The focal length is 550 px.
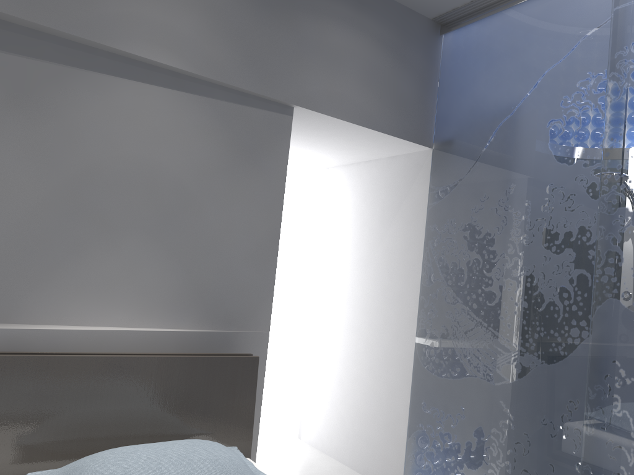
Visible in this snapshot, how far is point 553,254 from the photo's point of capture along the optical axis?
8.12 ft

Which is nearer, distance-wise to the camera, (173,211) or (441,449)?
(173,211)

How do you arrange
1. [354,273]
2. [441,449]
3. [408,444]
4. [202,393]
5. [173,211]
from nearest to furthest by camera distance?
1. [202,393]
2. [173,211]
3. [441,449]
4. [408,444]
5. [354,273]

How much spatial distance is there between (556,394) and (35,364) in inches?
81.7

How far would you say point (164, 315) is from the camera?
91.8 inches

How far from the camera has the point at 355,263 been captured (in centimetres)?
369

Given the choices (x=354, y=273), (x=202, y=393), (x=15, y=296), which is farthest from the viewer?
(x=354, y=273)

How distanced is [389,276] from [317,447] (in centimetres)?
135

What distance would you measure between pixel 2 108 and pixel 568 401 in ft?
8.28

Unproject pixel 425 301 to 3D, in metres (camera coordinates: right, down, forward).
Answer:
(0.61, 0.36, 3.09)

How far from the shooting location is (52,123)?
2.09 meters

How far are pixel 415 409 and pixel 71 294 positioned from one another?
191 cm

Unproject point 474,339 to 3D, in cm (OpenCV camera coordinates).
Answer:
(80, 52, 278)

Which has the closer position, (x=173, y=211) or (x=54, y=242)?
(x=54, y=242)

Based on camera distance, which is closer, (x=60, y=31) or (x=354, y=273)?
(x=60, y=31)

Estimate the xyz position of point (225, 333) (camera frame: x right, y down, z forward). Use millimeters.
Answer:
(-412, 428, 2458)

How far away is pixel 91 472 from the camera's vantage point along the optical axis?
1.60 m

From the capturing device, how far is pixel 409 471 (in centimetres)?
303

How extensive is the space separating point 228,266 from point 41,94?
1.02m

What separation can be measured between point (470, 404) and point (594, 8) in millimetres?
1947

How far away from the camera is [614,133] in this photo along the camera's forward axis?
2.29 metres

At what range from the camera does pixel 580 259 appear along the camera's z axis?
7.76 feet

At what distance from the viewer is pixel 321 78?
2.75 meters
